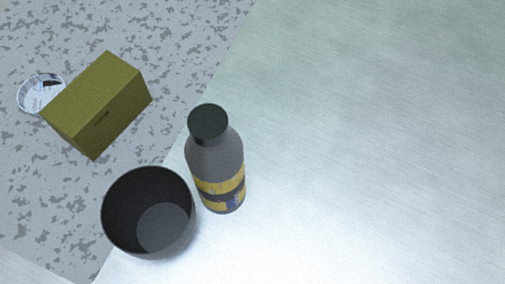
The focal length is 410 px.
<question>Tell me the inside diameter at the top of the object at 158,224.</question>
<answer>about 7.7 cm</answer>
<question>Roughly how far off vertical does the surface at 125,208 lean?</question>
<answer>about 11 degrees</answer>
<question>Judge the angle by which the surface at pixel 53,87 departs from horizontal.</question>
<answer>about 0 degrees</answer>
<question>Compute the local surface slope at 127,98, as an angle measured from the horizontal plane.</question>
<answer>about 90 degrees</answer>
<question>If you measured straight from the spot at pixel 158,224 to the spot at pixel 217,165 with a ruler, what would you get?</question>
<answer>about 13.6 cm</answer>
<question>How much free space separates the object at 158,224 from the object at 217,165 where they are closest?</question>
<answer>about 0.7 cm</answer>
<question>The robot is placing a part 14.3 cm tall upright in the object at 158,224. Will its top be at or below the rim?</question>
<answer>no</answer>
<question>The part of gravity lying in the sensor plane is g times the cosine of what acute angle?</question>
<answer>about 64 degrees</answer>
